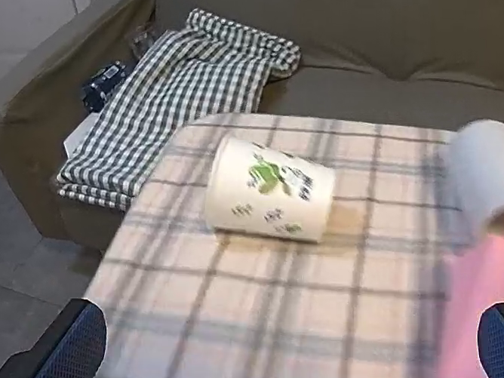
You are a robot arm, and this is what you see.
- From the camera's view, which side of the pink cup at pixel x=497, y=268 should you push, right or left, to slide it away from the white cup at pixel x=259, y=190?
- left
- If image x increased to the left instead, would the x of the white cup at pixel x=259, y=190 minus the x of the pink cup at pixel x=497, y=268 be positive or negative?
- positive
